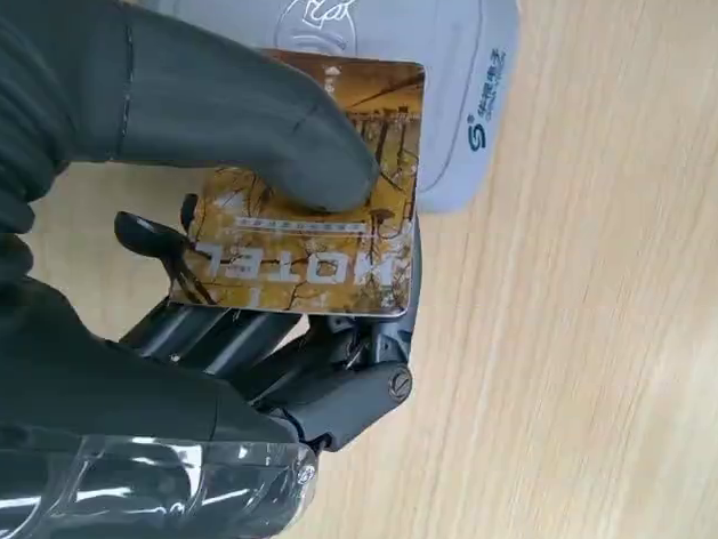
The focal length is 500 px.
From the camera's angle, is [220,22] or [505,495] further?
[505,495]

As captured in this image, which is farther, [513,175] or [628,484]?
[628,484]

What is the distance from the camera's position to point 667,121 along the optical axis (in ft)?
0.753

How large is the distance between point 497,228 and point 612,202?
64 millimetres

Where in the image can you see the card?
(309,214)

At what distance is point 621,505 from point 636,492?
12 millimetres

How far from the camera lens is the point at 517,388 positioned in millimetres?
235

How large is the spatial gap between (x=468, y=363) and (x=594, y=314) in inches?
2.84

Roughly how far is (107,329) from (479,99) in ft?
0.506

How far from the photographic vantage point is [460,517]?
0.802 ft

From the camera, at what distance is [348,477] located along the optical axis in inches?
8.52

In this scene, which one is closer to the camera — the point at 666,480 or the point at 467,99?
the point at 467,99

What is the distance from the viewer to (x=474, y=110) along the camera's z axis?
0.175 m

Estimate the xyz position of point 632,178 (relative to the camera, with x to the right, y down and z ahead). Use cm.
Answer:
(12.9, -4.3, 22.9)

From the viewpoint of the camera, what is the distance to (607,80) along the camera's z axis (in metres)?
0.212

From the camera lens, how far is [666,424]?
11.07 inches

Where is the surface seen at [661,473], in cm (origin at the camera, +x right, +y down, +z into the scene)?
(18.3, 12.3, 29.1)

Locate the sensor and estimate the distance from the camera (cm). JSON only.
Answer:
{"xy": [451, 110], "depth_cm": 17.2}

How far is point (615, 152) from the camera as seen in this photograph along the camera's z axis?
0.729 ft
